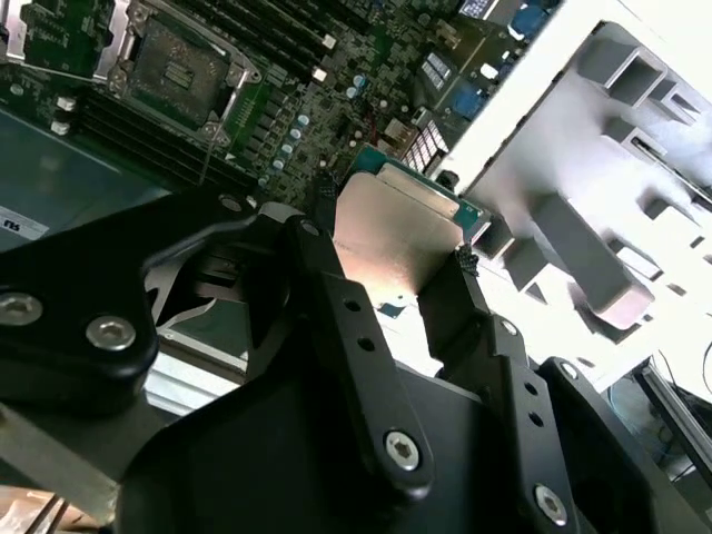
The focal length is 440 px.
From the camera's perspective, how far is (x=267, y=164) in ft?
1.15

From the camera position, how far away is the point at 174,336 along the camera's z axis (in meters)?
0.25

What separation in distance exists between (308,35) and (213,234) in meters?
0.26

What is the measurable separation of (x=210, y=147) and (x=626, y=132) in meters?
0.32

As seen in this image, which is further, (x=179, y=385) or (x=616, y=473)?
(x=179, y=385)

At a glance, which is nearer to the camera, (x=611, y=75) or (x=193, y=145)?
(x=611, y=75)

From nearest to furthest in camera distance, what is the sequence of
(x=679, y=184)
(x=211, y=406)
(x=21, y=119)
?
(x=211, y=406) → (x=21, y=119) → (x=679, y=184)

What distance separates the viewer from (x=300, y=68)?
31.2cm

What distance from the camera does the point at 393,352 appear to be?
1.600 ft

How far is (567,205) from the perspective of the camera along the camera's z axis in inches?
14.14

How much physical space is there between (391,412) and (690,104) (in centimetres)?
36.9

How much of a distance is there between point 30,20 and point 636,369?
4.520 ft

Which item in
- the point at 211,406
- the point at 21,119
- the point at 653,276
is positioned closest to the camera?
the point at 211,406

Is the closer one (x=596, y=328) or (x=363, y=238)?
(x=363, y=238)

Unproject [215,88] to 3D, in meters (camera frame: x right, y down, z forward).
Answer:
(-0.101, -0.129, 0.320)

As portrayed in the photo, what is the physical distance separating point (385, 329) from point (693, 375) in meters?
1.57

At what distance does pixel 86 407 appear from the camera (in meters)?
0.06

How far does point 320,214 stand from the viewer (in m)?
0.12

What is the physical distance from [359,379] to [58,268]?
0.05 meters

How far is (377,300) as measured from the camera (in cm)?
15.6

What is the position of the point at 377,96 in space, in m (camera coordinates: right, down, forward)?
(0.017, -0.123, 0.321)

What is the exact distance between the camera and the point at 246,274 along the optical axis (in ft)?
0.34

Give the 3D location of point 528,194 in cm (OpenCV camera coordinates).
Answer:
(15.0, -6.1, 37.8)
